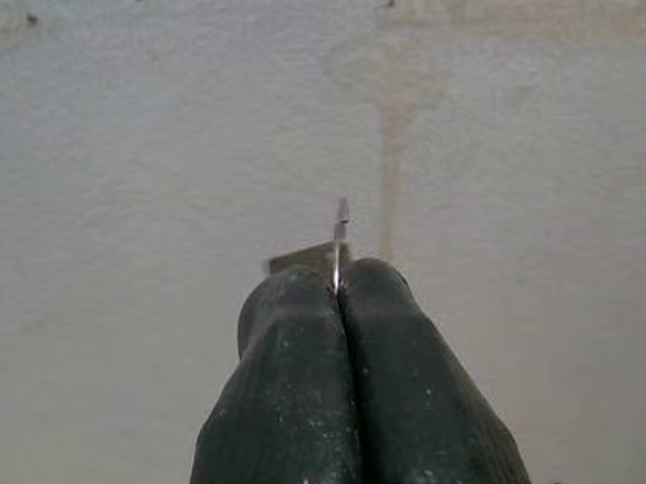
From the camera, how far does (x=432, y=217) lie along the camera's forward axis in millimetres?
362

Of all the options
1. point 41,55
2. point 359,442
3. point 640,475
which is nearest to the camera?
point 359,442

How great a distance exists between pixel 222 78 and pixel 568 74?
0.573 feet

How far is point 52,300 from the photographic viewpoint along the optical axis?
380mm

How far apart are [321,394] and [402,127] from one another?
0.28 meters

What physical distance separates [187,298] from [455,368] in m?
0.33

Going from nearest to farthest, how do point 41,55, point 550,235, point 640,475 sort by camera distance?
point 41,55
point 550,235
point 640,475

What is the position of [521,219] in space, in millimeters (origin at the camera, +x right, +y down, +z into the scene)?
(113, -13, 366)

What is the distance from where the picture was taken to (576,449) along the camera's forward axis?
46.0 cm

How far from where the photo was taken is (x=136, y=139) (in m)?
0.33

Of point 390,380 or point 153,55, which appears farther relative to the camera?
point 153,55

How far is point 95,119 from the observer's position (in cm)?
32.1

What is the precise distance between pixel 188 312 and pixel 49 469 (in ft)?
0.62

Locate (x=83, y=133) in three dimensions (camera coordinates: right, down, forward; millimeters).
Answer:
(-128, -58, 325)

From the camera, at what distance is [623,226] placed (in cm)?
37.1

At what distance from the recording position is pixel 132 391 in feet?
1.38

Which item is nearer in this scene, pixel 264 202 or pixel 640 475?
pixel 264 202

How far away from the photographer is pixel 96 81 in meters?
0.31

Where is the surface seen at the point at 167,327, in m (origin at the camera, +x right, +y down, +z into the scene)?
(-0.100, 0.055, 0.393)

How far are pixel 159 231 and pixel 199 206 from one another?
1.16 inches

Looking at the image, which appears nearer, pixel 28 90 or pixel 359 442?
pixel 359 442

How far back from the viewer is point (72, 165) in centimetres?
33.4

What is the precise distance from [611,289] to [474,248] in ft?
0.30
